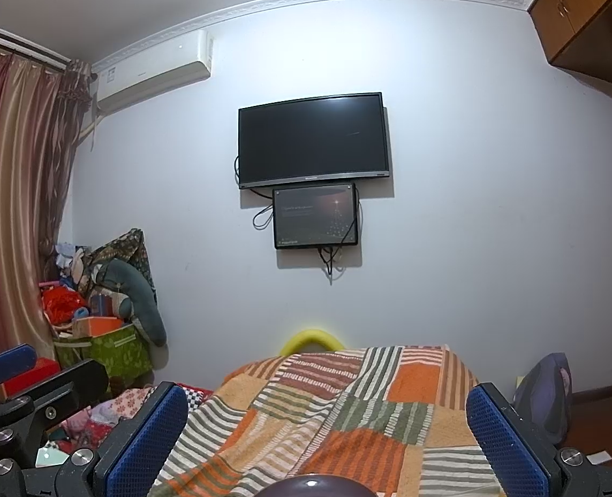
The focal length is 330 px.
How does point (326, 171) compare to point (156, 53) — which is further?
point (156, 53)

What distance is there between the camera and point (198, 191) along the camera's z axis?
5.574ft

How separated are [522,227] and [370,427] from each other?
133.4 cm

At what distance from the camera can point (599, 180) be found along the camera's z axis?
1275 millimetres

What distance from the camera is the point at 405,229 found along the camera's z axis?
4.918 ft

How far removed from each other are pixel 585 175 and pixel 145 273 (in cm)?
251.1

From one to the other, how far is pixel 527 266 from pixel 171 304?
1.900m

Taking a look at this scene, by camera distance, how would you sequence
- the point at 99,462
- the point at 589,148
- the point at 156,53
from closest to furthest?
the point at 99,462
the point at 589,148
the point at 156,53

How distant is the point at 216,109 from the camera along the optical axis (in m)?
1.682

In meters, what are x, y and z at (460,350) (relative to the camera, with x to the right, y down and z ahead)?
(0.757, 0.484, 1.445)

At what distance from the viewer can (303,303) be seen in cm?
159.5

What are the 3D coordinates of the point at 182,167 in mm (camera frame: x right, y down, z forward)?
(-684, -462, 1719)

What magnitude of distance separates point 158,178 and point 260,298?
911mm

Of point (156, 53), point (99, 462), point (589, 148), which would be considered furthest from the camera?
point (156, 53)

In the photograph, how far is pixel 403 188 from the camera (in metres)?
1.501

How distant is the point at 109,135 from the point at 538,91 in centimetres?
258.9

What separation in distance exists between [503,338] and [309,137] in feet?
4.506

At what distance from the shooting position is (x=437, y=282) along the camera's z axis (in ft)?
4.820

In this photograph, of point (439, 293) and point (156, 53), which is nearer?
point (439, 293)

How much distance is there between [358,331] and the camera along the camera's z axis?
1544 millimetres

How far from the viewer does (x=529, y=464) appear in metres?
0.059

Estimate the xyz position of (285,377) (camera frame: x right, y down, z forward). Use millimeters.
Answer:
(-54, 315, 768)

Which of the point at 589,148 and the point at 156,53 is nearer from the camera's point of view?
the point at 589,148
